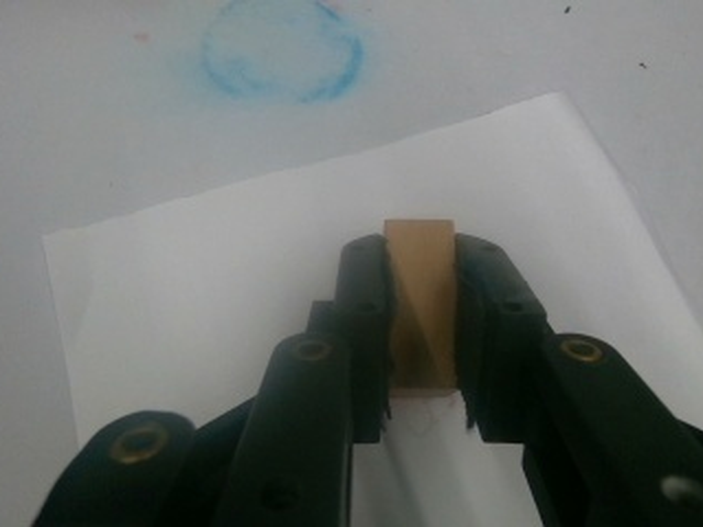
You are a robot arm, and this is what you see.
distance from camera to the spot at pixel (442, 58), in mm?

Approximately 147 mm

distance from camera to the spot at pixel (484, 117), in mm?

Approximately 139 mm

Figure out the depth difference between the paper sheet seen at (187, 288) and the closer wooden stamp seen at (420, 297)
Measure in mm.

Approximately 24 mm

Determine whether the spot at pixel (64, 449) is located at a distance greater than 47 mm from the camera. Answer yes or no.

Yes

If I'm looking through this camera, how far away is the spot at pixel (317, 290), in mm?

Approximately 119 mm

